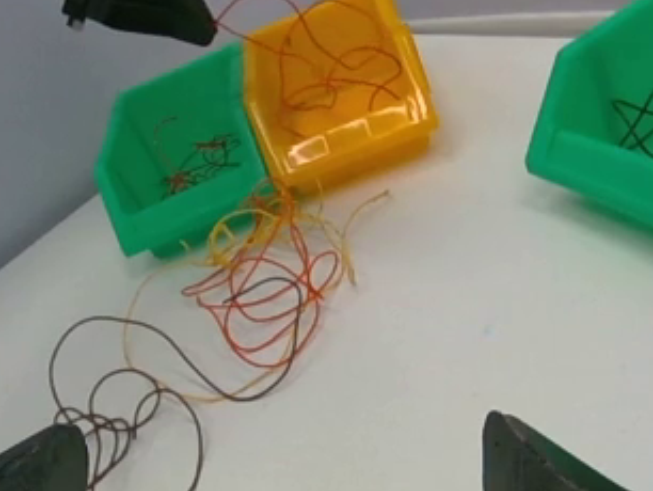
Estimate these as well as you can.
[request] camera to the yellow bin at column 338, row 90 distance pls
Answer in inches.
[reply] About 28.2 inches from the camera.
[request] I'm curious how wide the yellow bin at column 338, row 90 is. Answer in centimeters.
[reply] Maybe 12.2 centimeters.
